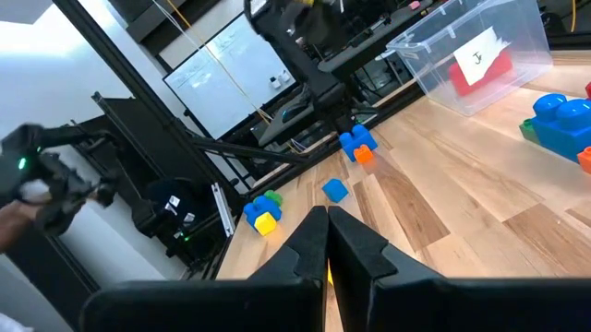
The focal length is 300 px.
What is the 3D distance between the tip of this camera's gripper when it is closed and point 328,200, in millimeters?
452

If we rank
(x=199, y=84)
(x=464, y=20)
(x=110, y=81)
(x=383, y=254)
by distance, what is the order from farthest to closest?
1. (x=199, y=84)
2. (x=110, y=81)
3. (x=464, y=20)
4. (x=383, y=254)

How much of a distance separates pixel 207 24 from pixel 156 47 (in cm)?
66.9

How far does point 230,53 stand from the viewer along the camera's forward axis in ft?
10.698

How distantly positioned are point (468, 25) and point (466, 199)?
256mm

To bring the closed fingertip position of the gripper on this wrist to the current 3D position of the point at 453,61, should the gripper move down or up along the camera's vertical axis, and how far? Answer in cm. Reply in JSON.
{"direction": "up", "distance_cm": 17.7}

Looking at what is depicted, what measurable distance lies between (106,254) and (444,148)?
274.1 cm

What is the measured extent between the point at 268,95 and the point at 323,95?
9.233 feet

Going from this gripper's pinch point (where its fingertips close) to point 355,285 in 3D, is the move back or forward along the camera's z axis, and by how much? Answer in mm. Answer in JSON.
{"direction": "back", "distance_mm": 39}

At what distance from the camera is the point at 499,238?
27.6 centimetres

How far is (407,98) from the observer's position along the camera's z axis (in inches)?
28.51

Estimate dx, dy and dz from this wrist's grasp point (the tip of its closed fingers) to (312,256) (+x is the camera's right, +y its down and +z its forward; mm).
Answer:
(-8, 2, -42)

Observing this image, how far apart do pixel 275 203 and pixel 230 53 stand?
3021 millimetres

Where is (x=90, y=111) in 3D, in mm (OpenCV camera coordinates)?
(-1902, -506, 2672)

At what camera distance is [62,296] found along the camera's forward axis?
2.139 meters

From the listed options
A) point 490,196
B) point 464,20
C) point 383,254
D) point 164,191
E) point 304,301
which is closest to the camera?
point 304,301

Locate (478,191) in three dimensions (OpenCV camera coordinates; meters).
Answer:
(0.203, 0.028, 0.341)

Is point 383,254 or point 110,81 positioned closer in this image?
point 383,254

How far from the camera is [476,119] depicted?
474 mm

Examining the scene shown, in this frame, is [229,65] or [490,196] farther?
[229,65]

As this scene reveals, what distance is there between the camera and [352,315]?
0.245 feet

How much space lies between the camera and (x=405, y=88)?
77.6 cm

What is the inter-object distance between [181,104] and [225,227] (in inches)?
124.98

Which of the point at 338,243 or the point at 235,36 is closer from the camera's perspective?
the point at 338,243

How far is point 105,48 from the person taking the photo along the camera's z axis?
0.671 meters

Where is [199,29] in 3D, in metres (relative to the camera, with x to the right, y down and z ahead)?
(-1.169, -1.570, 3.402)

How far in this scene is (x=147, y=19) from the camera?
11.113ft
